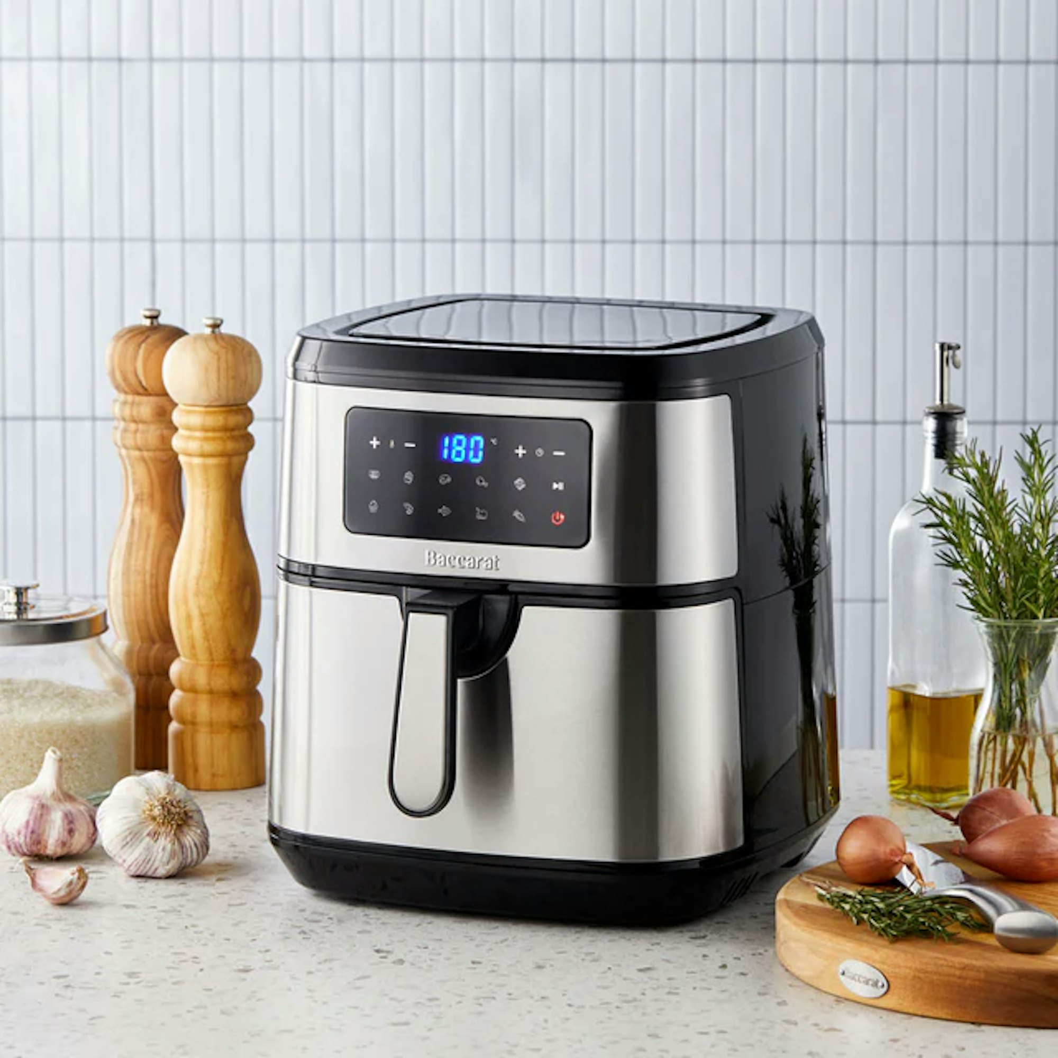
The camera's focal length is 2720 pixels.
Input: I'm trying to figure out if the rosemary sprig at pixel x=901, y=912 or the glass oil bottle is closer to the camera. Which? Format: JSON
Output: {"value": "rosemary sprig"}
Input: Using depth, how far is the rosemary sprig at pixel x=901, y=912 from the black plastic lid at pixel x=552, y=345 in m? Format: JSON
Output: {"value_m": 0.37}
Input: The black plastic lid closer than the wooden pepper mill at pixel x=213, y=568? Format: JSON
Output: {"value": true}
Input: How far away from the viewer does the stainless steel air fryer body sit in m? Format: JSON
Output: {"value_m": 1.53}
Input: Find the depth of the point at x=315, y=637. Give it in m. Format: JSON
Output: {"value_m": 1.58}
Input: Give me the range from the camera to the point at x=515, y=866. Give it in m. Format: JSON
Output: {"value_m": 1.55}
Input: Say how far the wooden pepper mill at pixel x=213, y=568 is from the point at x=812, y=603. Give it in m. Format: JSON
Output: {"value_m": 0.42}
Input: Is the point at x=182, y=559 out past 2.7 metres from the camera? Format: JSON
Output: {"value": false}
